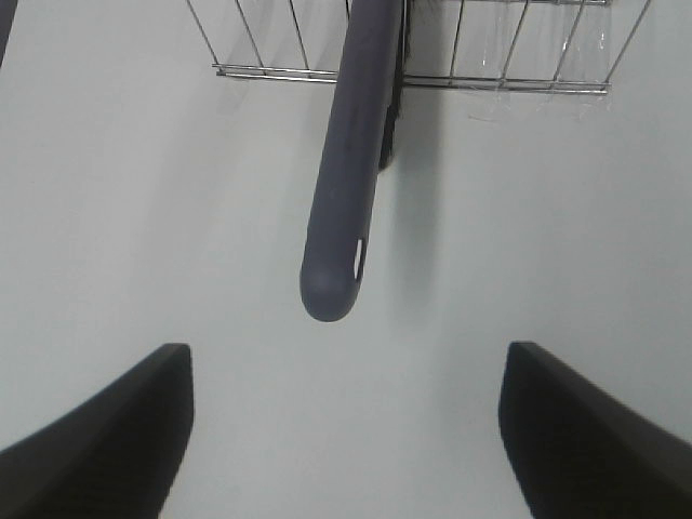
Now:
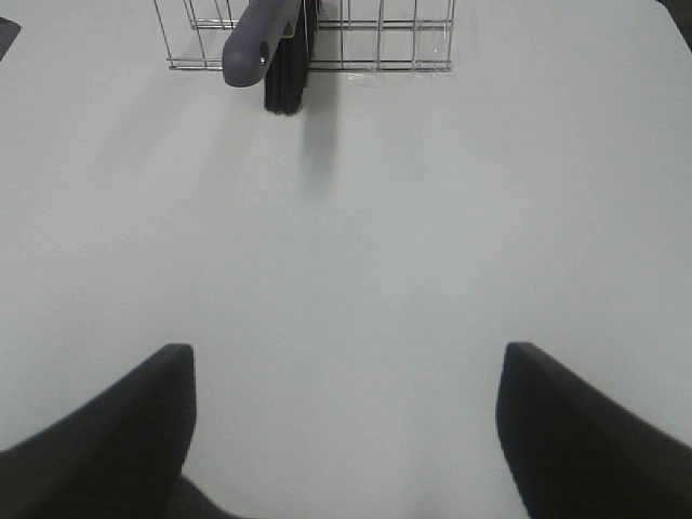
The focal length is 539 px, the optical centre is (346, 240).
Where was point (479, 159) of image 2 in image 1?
[634, 273]
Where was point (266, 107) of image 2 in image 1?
hidden
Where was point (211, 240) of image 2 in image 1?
[283, 381]
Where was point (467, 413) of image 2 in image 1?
out of view
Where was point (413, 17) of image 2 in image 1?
out of view
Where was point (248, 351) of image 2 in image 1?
out of view
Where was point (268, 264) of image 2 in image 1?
[352, 426]
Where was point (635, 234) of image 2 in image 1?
out of view
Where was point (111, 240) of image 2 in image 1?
hidden
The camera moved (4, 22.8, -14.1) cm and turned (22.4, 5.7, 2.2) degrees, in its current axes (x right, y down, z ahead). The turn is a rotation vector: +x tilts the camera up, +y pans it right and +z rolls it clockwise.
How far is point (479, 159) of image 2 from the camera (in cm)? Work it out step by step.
Match in image 1: (634, 273)
Lens distortion: small
Corrected for the turn = (634, 273) rotated by (-22.4, -5.7, -2.2) degrees = (598, 483)
Disparity in y = 483 − 159 = 324 px
Pixels from centre = 483 − 240 = 243 px
Depth = (focal length × move down − pixels from centre × move ahead) ÷ disparity = (539 × 22.8 − 243 × (-14.1)) ÷ 324 = (12289.2 − (-3426.3)) ÷ 324 = 15715.5 ÷ 324 = 48.5 cm
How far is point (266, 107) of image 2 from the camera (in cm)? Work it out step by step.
Match in image 1: hidden, so can't triangulate
Depth ≈ 53.1 cm
